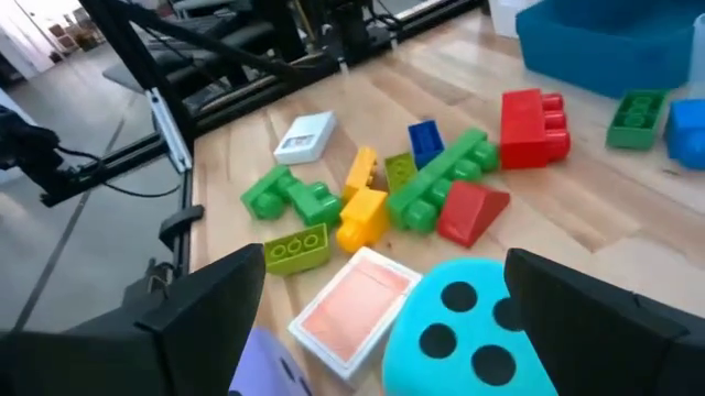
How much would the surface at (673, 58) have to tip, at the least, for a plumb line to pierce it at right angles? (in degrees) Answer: 79
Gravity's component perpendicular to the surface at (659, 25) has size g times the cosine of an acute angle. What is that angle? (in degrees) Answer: 0
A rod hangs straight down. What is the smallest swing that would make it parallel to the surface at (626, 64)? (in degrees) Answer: 8
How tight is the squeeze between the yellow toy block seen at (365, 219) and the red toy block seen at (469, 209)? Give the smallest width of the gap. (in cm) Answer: 5
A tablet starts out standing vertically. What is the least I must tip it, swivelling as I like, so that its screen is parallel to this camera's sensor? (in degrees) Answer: 38
